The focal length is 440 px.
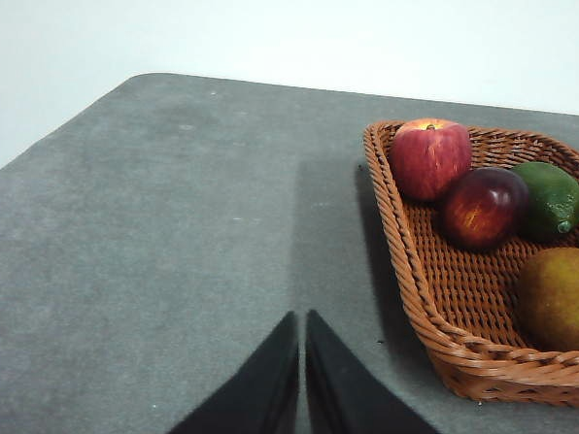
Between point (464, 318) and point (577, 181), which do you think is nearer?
point (464, 318)

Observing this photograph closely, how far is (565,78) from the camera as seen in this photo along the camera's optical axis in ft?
2.239

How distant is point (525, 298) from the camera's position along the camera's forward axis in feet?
0.868

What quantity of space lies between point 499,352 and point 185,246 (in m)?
0.226

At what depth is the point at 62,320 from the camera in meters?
0.265

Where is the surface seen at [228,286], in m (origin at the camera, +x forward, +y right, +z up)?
(0.299, -0.041, -0.047)

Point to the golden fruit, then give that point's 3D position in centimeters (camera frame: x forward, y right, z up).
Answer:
(562, 299), at (24.1, 15.2, -4.6)

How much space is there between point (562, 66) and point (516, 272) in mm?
510

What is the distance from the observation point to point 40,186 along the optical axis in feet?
1.284

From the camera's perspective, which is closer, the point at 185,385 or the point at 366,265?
the point at 185,385

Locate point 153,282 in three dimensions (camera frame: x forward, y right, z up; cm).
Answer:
(29.9, -9.1, -4.4)

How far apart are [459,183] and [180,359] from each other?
23.8 cm

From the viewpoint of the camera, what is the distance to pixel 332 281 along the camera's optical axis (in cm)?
31.3

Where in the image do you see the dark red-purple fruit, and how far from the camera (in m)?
[485, 207], 0.314 m

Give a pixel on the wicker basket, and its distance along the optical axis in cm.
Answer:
[441, 333], 20.1 cm

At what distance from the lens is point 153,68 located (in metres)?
0.693

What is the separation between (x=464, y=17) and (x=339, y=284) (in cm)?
52.4

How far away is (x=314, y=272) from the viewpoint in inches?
12.56

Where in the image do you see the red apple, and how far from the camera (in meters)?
[430,157], 0.358 meters

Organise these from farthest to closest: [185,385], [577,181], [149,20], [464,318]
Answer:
[149,20] > [577,181] > [464,318] > [185,385]

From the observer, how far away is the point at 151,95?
0.622m

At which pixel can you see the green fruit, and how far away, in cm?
(551, 199), 33.1 cm
